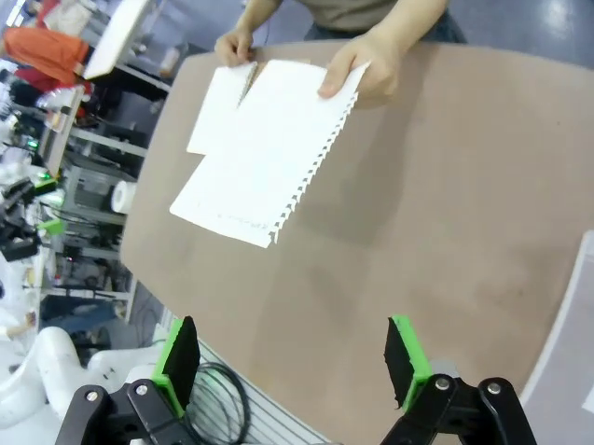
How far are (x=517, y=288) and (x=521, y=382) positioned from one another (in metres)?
0.108

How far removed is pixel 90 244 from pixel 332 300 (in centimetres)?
228.5

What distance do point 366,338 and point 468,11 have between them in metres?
1.593

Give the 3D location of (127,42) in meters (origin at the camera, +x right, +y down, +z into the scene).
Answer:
(-0.824, -0.879, 1.344)

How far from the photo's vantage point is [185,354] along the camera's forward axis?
0.392 ft

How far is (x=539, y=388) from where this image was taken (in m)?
0.272

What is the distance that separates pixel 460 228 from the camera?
36.9 cm

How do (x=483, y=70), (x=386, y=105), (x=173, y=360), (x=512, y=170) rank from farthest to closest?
(x=386, y=105) > (x=483, y=70) > (x=512, y=170) > (x=173, y=360)

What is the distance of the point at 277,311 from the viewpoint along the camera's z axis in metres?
0.507

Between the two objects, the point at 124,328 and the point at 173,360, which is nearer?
the point at 173,360

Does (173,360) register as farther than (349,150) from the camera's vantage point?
No

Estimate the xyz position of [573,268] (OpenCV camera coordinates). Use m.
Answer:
(0.301, 0.048, 0.280)

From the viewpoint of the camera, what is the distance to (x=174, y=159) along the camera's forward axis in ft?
2.484

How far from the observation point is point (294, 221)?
516 millimetres

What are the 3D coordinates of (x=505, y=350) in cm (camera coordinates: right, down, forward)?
(23.4, 14.2, 31.0)

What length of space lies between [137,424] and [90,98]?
3.685m

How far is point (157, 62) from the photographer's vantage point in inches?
116.42

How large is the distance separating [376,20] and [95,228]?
224.9 centimetres

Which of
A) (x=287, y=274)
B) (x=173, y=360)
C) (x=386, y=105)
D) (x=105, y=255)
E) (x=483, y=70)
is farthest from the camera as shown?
(x=105, y=255)

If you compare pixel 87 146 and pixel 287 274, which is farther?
pixel 87 146

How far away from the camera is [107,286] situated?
2461mm

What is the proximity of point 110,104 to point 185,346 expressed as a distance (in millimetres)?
4112

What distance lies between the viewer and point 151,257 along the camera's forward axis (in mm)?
753
